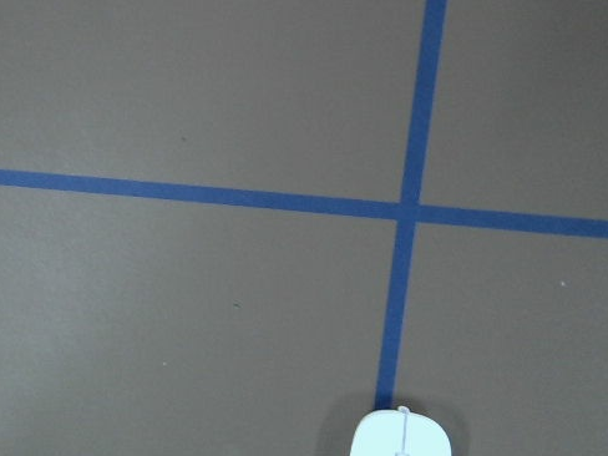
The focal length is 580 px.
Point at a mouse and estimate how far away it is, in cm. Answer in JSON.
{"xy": [400, 437], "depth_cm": 32.7}
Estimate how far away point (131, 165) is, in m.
0.335
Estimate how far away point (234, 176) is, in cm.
32.5
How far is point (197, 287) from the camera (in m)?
0.346
